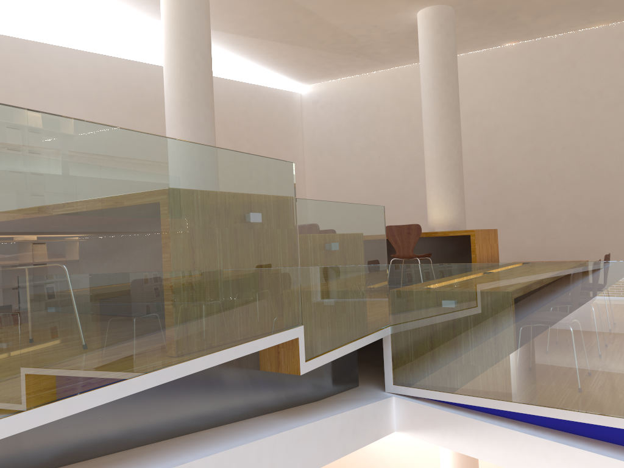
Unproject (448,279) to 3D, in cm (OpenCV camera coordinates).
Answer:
(81, 27, 320)

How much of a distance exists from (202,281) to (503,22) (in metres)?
6.05

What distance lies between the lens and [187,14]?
4.62m

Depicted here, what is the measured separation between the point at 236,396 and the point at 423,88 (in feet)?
15.6

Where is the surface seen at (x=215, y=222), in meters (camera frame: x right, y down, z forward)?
(-0.36, -0.04, 2.02)

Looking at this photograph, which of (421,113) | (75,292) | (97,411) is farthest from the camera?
(421,113)

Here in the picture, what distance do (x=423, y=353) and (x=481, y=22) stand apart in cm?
486

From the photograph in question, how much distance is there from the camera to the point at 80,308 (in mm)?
1501

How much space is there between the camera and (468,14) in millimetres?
6351

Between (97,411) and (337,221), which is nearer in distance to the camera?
(97,411)

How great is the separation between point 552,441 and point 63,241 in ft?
8.44

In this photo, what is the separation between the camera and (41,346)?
54.9 inches

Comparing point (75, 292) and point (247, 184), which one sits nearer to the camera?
point (75, 292)

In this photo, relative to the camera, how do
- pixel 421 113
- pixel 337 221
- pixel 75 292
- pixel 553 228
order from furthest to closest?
pixel 421 113, pixel 553 228, pixel 337 221, pixel 75 292

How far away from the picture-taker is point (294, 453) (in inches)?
92.7

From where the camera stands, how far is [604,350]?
106 inches

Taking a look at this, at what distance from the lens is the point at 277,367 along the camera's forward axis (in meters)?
2.56

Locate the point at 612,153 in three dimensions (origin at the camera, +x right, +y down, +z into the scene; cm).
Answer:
(371, -99, 666)

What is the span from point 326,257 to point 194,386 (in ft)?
3.07

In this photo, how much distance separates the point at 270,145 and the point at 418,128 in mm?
2289

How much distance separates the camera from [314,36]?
693cm

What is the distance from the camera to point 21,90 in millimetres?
5268

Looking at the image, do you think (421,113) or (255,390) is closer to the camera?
(255,390)
